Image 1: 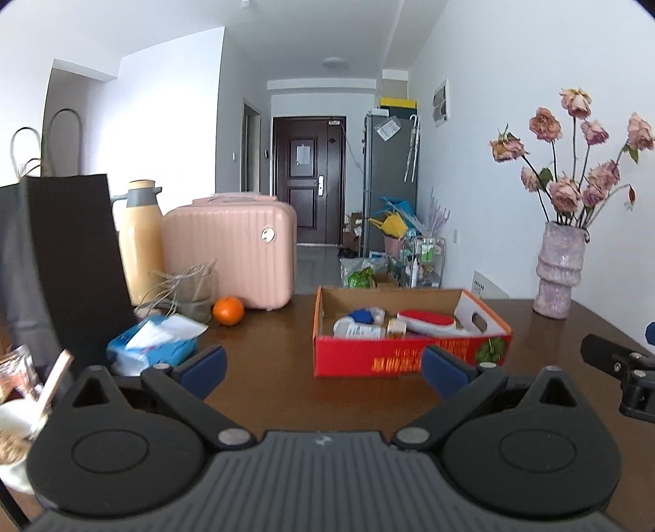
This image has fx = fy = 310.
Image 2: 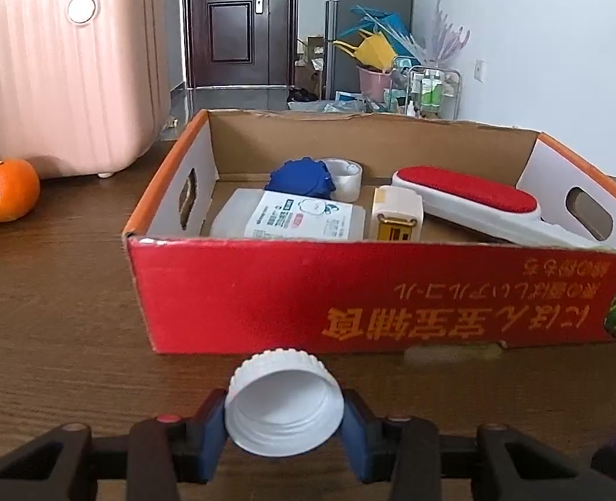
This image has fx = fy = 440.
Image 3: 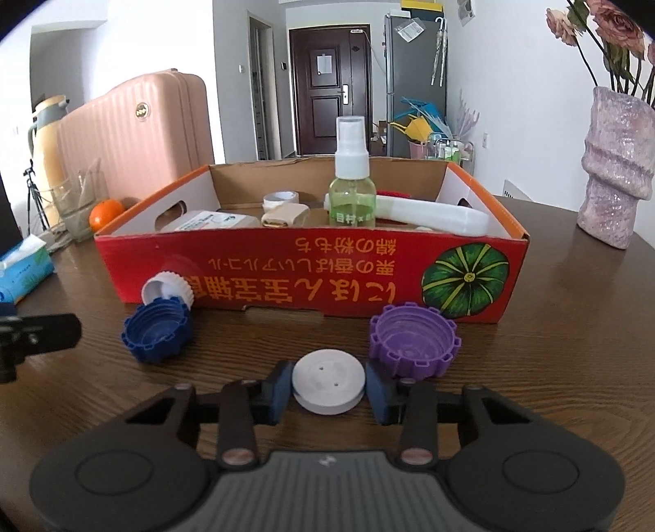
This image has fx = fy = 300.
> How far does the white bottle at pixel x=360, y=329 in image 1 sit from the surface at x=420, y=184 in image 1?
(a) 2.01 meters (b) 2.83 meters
(b) 2.83 meters
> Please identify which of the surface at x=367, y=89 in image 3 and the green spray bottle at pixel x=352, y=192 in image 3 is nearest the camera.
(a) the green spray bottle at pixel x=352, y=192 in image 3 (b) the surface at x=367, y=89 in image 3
(a) the green spray bottle at pixel x=352, y=192 in image 3
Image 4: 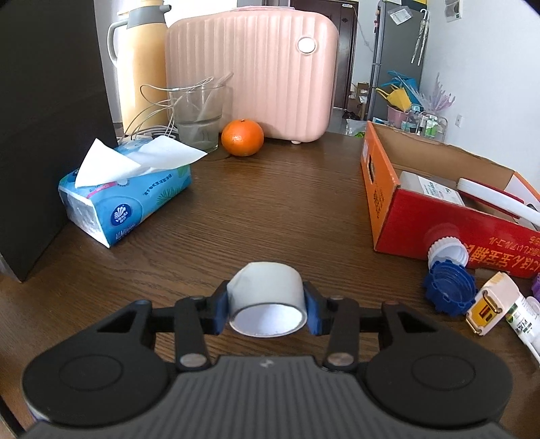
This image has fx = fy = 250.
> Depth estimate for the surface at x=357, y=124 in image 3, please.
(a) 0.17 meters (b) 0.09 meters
(a) 0.17 meters
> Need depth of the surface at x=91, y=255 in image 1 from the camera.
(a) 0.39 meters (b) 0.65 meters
(a) 0.39 meters
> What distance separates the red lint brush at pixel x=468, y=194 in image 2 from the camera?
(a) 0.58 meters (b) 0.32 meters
(b) 0.32 meters
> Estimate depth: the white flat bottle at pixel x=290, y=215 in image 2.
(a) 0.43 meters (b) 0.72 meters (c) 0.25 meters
(c) 0.25 meters
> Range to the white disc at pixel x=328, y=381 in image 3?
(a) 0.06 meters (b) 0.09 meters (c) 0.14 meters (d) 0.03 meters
(c) 0.14 meters
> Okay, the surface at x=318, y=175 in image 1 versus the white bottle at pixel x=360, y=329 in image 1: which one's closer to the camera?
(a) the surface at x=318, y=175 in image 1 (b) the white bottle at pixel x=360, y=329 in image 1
(b) the white bottle at pixel x=360, y=329 in image 1
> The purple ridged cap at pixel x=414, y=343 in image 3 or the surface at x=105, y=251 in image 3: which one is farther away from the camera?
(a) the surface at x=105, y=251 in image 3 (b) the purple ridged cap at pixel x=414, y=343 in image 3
(a) the surface at x=105, y=251 in image 3
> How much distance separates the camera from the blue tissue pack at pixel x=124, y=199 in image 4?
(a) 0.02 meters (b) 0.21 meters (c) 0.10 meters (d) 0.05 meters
(b) 0.21 meters
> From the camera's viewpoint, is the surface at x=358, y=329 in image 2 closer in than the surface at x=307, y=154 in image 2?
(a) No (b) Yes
(b) Yes
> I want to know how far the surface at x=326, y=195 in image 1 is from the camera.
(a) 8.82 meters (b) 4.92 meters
(b) 4.92 meters
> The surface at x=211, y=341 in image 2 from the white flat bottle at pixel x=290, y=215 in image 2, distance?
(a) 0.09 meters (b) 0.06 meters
(a) 0.09 meters
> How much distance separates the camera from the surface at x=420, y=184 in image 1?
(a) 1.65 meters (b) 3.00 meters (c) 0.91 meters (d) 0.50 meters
(b) 3.00 meters
